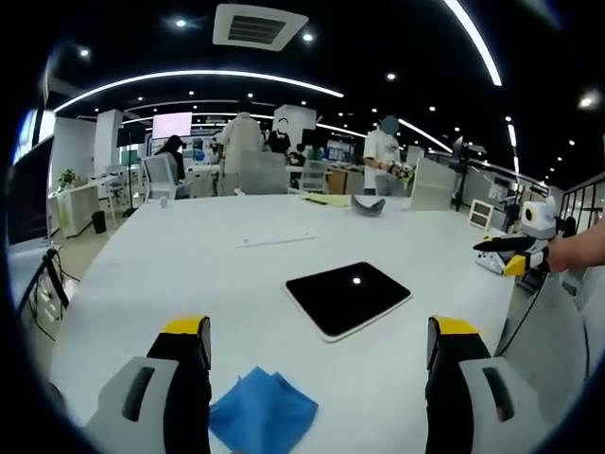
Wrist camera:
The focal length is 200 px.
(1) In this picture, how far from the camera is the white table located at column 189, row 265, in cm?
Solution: 38.7 cm
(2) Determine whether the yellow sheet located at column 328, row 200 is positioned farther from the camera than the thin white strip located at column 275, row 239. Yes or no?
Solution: yes
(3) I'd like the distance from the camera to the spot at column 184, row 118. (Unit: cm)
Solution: 198.1 cm
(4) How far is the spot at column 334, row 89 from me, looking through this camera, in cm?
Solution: 333.5 cm
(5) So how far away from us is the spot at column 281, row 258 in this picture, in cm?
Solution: 47.6 cm
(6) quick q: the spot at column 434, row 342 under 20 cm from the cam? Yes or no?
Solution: yes
